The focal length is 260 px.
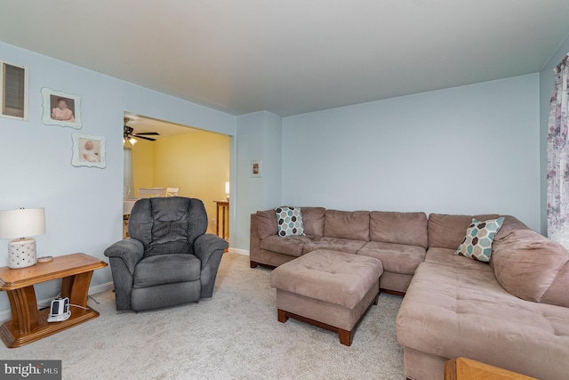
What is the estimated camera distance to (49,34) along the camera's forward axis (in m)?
2.10

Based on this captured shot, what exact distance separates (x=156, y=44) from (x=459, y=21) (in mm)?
2417

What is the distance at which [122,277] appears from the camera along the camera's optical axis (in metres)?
2.27

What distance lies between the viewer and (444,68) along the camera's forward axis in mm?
2689

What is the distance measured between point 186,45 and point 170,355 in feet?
8.00

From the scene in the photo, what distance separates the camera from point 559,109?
2057mm

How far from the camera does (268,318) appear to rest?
2.31 meters

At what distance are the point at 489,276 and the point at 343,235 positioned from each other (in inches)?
68.9

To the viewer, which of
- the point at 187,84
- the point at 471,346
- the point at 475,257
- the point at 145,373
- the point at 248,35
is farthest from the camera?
the point at 187,84

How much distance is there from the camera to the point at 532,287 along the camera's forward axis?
1532mm

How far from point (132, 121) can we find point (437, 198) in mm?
5539

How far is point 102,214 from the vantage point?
288 centimetres

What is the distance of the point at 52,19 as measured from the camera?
1.90 metres

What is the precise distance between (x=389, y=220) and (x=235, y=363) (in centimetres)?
248

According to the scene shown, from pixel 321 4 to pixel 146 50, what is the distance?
5.26 ft

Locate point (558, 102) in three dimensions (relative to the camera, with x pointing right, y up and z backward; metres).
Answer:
(2.20, 0.70, -2.07)

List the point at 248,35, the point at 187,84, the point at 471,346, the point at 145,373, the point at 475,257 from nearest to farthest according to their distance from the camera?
the point at 471,346 < the point at 145,373 < the point at 248,35 < the point at 475,257 < the point at 187,84

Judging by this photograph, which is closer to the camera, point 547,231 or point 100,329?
point 100,329

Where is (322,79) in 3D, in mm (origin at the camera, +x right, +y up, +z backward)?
(435, 1268, -2967)

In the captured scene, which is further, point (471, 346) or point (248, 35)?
point (248, 35)

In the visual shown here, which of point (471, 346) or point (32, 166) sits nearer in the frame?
point (471, 346)

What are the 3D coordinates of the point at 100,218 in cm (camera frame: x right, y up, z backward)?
(-204, -32, -286)

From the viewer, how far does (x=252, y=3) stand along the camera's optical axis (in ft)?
5.67
